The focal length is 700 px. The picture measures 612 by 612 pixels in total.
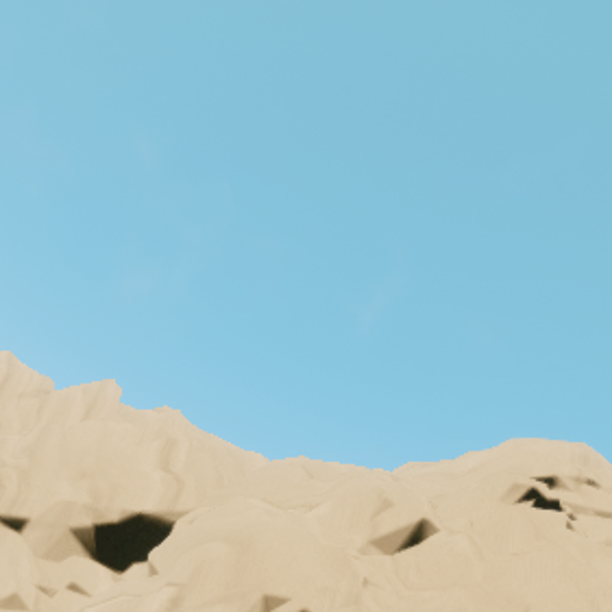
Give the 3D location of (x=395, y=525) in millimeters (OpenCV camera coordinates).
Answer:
(1947, 4866, 14847)

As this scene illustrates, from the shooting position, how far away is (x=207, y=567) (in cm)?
1291

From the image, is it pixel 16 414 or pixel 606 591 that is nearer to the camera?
pixel 606 591

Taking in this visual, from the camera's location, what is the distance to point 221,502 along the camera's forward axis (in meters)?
18.3

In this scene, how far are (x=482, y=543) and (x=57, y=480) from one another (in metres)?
12.1

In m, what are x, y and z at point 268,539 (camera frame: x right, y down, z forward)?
(-0.75, 4.75, 13.47)

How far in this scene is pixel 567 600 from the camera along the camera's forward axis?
12.9 meters

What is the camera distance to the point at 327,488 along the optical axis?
17.3 m

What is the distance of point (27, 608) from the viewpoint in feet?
52.4

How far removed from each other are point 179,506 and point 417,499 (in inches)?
268

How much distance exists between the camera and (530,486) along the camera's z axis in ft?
52.1

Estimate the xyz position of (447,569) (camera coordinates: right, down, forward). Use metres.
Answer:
(2.91, 5.47, 13.91)

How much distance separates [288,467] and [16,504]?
7.91 meters

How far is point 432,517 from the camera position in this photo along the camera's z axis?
599 inches

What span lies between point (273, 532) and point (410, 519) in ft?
10.5

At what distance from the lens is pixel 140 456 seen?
67.7 feet

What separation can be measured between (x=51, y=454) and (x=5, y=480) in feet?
6.21

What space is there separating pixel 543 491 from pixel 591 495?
2.22 m

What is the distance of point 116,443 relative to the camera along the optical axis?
21.5 m
